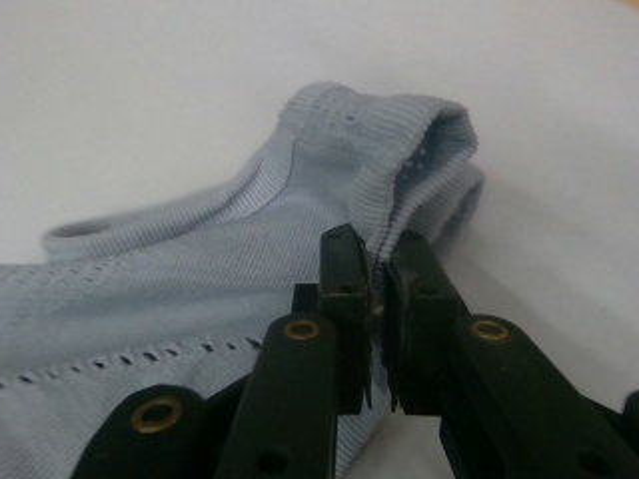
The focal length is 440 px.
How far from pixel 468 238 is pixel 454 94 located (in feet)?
0.177

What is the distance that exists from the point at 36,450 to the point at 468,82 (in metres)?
0.157

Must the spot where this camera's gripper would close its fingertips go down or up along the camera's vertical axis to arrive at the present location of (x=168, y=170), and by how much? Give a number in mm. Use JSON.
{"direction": "up", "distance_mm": 30}

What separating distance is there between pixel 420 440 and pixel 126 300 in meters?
0.080

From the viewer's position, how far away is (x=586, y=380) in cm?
10.7

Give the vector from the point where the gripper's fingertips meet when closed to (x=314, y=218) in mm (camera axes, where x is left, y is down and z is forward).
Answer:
(12, -12, 2)

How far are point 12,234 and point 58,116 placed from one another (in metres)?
0.048

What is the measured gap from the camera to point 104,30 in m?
0.180

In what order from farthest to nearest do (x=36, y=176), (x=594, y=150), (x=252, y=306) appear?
(x=36, y=176) → (x=594, y=150) → (x=252, y=306)

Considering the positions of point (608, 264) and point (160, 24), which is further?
point (160, 24)

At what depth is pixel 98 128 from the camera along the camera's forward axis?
0.524 ft

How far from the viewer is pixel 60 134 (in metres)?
0.162

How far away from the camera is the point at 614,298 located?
113 mm

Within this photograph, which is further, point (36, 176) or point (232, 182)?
point (36, 176)

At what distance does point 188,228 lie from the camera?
0.121 meters

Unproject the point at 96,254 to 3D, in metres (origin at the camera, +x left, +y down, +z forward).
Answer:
(0.060, 0.004, 0.117)

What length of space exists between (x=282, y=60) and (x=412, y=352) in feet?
0.404

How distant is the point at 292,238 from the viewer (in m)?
0.113

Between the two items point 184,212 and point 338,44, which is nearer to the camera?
point 184,212

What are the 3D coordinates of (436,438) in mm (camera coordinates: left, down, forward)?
(-29, 49, 106)

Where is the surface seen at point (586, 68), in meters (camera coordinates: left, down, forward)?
(-0.087, -0.056, 0.140)

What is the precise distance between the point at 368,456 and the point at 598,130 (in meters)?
0.116

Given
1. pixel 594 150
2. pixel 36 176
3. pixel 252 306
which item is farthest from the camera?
pixel 36 176

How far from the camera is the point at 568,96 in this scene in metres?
0.137

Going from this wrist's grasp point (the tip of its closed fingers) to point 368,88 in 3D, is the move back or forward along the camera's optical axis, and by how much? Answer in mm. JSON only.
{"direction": "forward", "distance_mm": 36}

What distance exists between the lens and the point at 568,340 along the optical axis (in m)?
0.111

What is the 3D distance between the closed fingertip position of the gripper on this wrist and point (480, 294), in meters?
0.035
